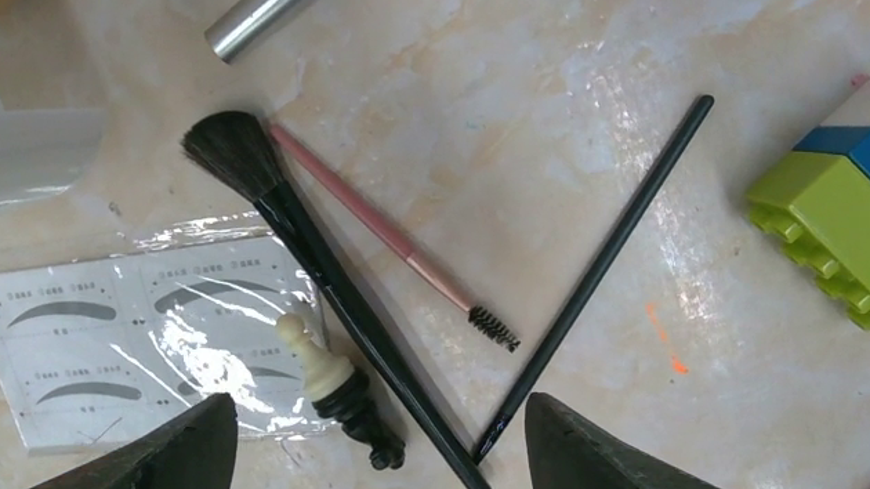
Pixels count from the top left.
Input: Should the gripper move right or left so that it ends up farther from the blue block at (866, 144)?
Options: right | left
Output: left
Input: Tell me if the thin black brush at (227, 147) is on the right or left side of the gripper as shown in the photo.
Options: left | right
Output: left
